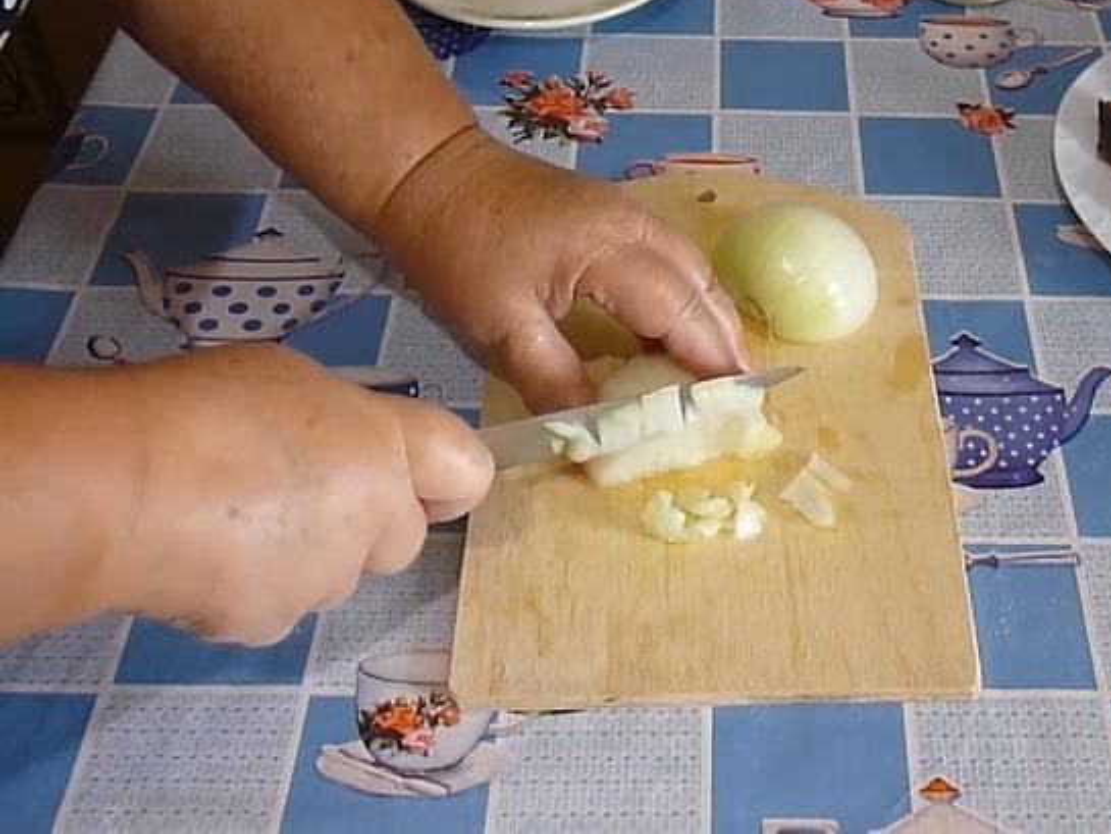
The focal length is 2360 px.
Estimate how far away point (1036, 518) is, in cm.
94.3
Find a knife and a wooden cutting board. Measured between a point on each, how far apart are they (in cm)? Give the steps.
Knife: pixel (535, 427), depth ~ 90.5 cm
Wooden cutting board: pixel (728, 592), depth ~ 89.7 cm
Difference across the image ~ 9.7 cm
Depth difference = 90.5 - 89.7 = 0.8 cm
Total distance = sqrt(difference across the image**2 + depth difference**2) = sqrt(9.7**2 + 0.8**2) = 9.7 cm
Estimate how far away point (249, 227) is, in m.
1.061
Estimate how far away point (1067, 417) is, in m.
0.984
